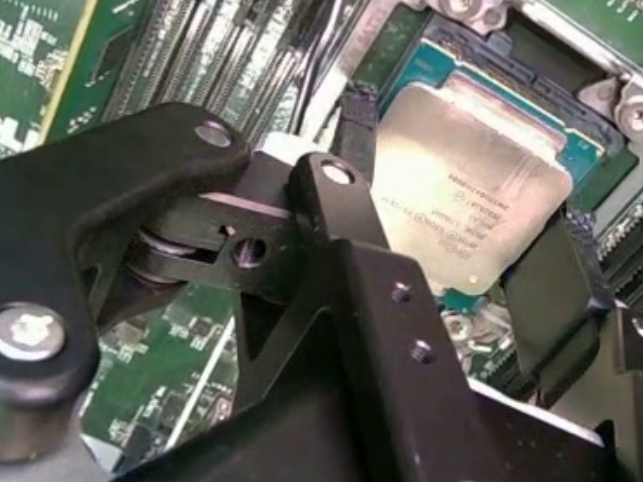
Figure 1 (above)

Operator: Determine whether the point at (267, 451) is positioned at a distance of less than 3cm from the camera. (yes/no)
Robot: No
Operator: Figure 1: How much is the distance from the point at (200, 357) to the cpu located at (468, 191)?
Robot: 10.0cm
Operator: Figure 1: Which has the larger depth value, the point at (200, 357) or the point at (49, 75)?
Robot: The point at (200, 357)
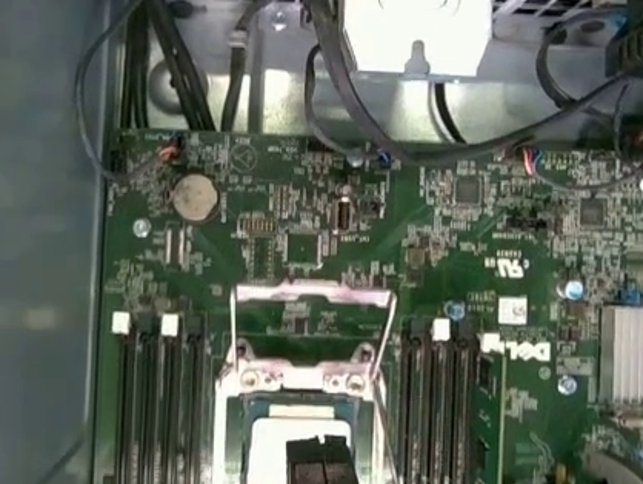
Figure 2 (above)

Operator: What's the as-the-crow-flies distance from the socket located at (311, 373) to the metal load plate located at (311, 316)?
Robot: 2.5cm
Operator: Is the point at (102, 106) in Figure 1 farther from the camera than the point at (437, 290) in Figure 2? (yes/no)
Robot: No
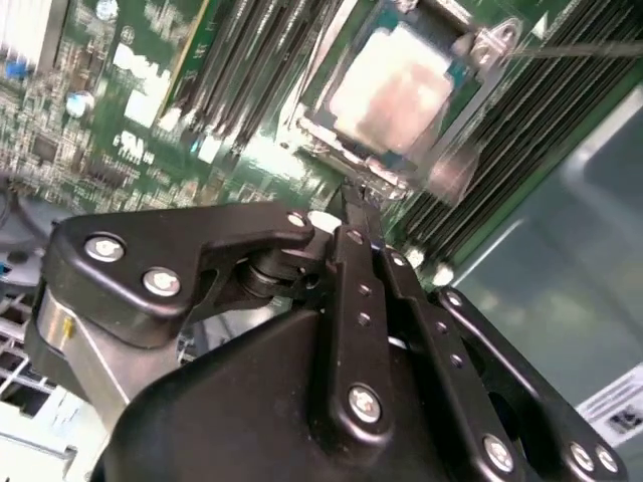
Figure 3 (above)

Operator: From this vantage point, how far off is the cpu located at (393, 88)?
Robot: 17.2cm
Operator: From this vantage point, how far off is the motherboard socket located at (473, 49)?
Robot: 16.7cm
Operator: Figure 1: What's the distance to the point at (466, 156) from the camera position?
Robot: 13.8cm
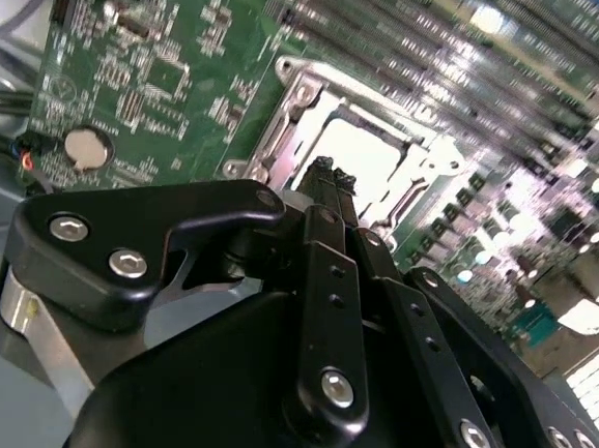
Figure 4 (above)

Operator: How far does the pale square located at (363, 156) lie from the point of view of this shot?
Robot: 19.2cm
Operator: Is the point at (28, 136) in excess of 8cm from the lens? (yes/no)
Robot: Yes
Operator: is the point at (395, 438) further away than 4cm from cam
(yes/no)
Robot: Yes
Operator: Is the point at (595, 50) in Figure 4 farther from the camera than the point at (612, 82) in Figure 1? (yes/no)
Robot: Yes
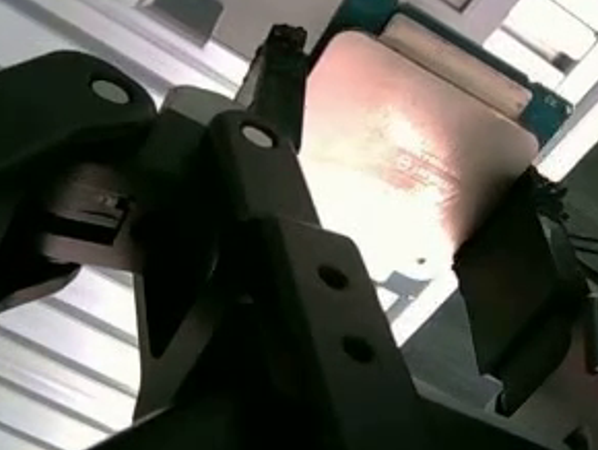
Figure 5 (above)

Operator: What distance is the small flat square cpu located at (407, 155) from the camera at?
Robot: 14.4cm
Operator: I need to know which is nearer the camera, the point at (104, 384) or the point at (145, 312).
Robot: The point at (145, 312)
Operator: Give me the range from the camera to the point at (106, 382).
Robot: 52.2cm
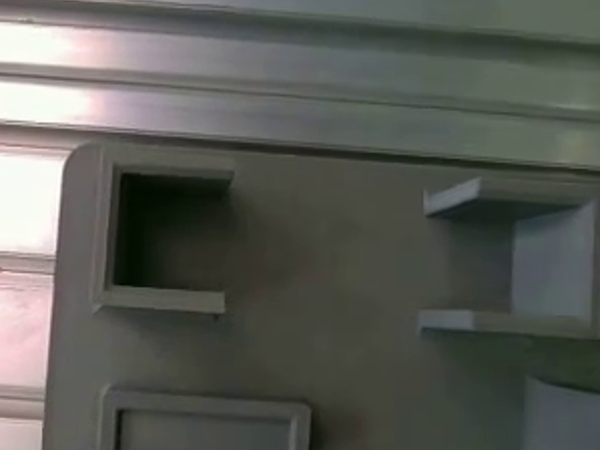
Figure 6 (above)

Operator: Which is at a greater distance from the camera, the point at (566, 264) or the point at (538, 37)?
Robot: The point at (538, 37)
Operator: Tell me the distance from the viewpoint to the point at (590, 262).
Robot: 21.1cm
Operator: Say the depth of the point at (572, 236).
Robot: 21.7cm
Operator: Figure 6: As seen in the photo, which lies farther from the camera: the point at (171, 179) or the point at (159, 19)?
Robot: The point at (159, 19)
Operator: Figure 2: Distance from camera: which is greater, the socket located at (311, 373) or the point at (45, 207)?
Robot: The socket located at (311, 373)
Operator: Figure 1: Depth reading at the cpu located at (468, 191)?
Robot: 14.2cm
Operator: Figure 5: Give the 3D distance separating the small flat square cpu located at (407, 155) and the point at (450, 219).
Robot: 1.6cm
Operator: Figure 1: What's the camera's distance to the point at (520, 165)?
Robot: 13.7cm
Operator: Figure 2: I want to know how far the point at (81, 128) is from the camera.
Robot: 22.7cm
